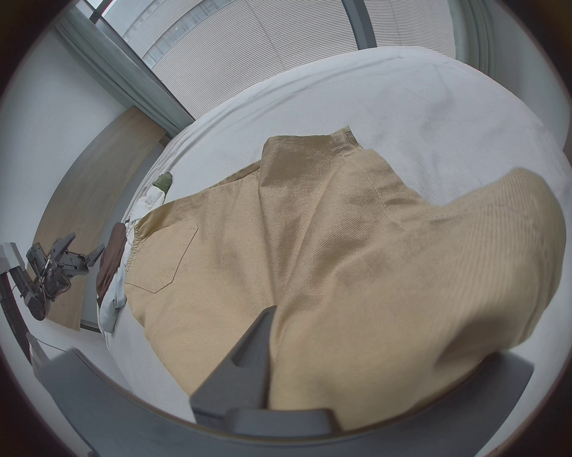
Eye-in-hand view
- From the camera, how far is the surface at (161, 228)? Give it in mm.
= 245
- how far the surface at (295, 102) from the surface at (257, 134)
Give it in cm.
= 13.2
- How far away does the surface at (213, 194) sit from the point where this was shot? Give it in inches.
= 9.5
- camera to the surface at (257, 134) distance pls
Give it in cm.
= 28.8
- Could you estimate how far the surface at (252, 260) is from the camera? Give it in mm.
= 142
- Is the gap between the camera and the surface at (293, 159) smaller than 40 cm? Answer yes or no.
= Yes.
